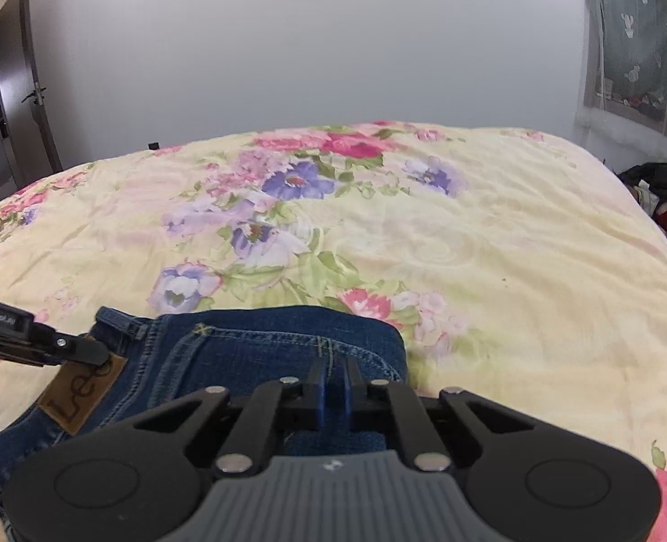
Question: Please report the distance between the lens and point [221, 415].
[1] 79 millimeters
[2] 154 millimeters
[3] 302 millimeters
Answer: 1

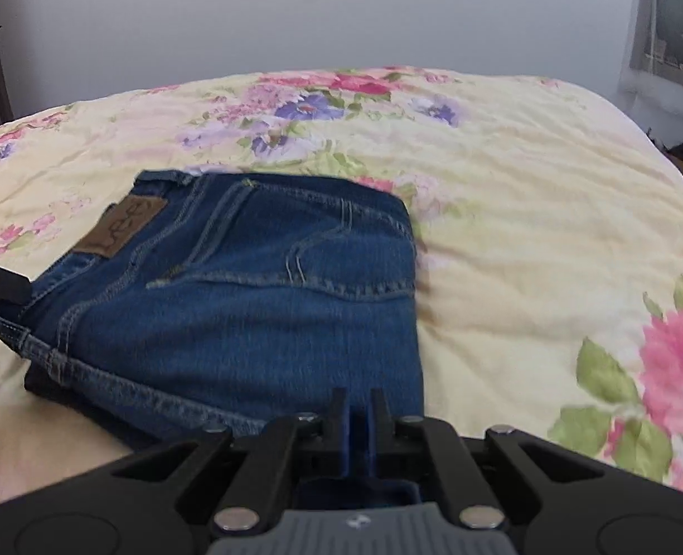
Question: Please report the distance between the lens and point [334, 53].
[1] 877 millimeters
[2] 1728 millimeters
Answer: 2

